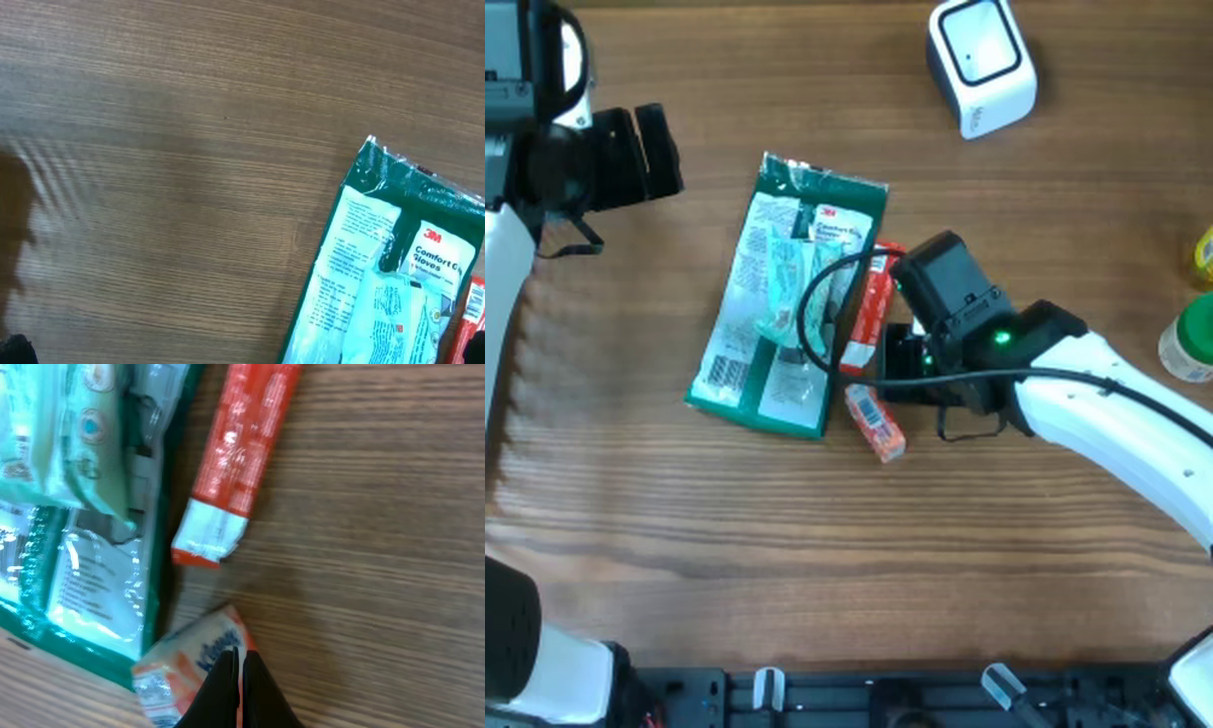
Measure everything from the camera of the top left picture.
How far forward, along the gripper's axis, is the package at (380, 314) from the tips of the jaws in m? 0.156
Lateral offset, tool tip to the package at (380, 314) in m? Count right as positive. 0.089
